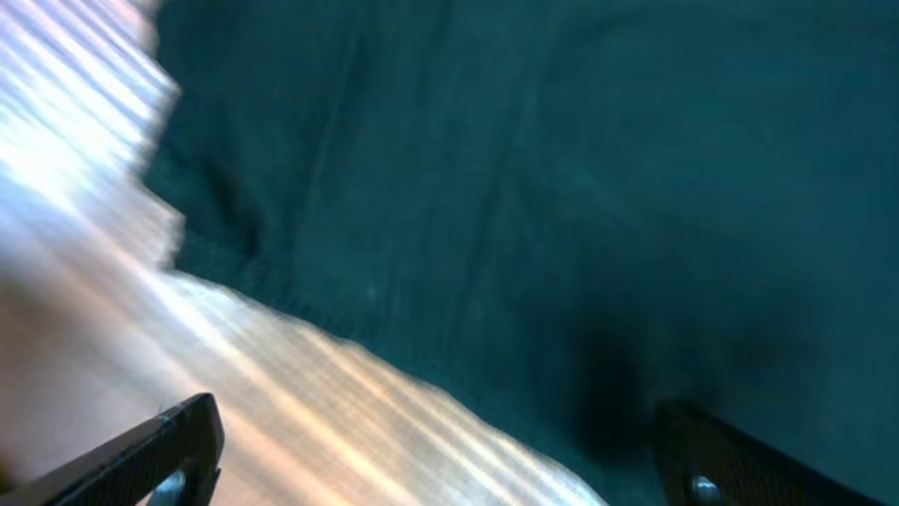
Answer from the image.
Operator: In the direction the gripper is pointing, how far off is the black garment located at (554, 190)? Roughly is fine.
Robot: 7 cm.
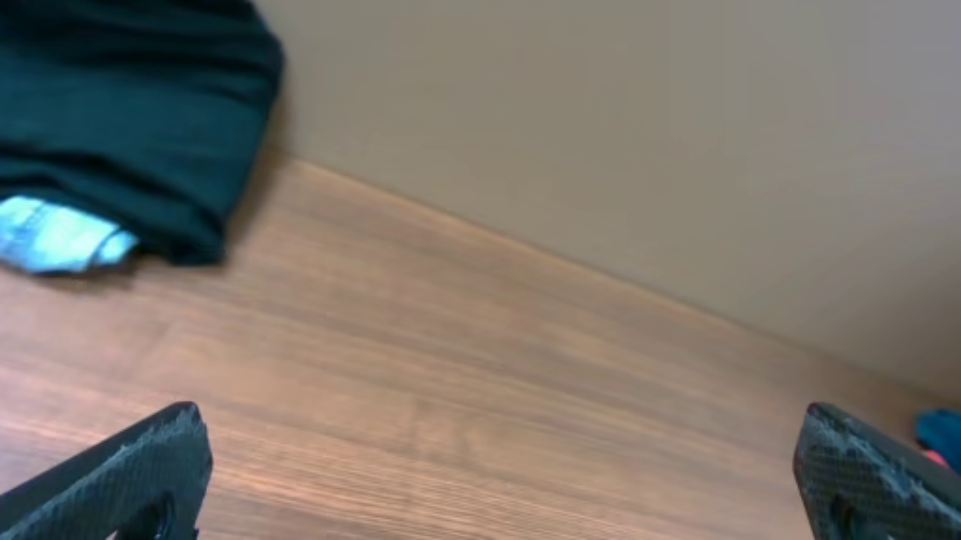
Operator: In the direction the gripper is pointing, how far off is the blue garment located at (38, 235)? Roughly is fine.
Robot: 24 cm.
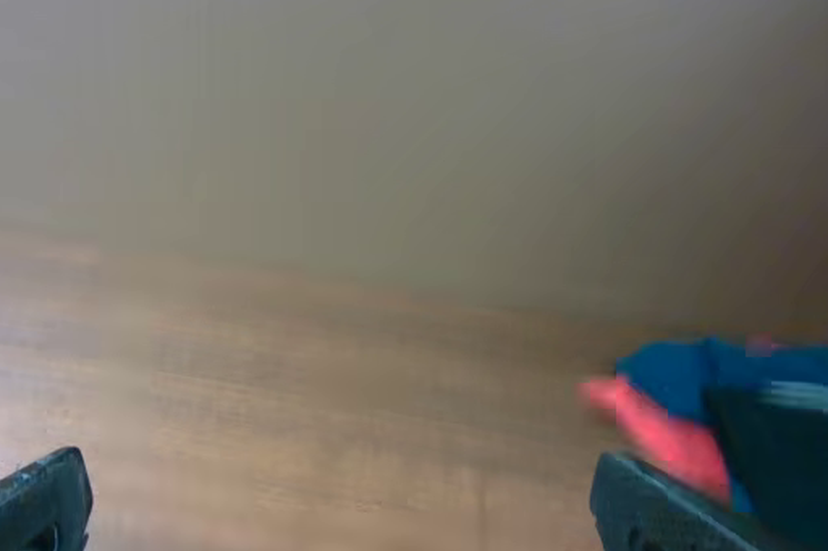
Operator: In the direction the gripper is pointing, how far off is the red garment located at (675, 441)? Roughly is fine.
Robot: 26 cm.
